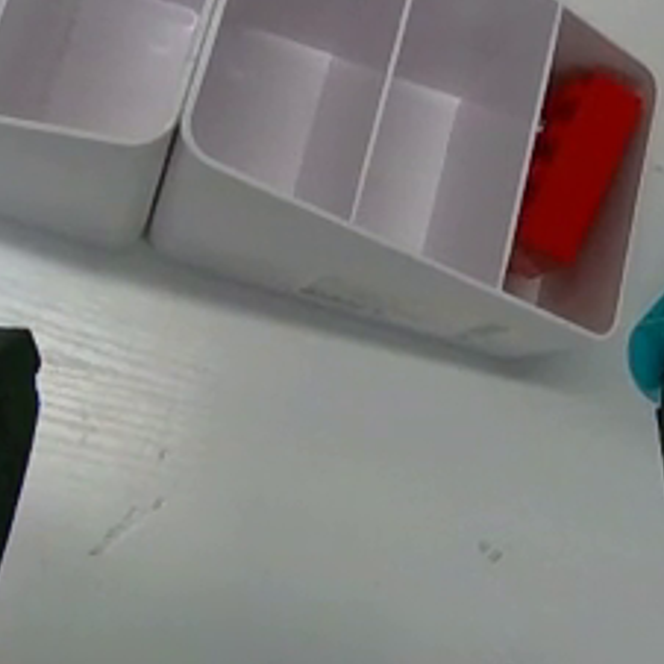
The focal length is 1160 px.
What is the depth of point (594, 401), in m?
0.42
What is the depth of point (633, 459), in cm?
42.3
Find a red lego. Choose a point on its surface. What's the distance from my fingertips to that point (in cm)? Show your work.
Where the fingertips would meet: at (340, 366), depth ≈ 14.9 cm
Red lego: at (594, 110), depth ≈ 37.1 cm
Forward = object depth − fingertip depth = 37.1 − 14.9 = 22.2 cm
Right of the fingertips ≈ 7.3 cm
Down from the fingertips ≈ -5.7 cm
Straight-line distance = √(forward² + right² + down²) = √(22.2² + 7.3² + (-5.7)²) = 24.1 cm
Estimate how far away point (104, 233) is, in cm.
37.1
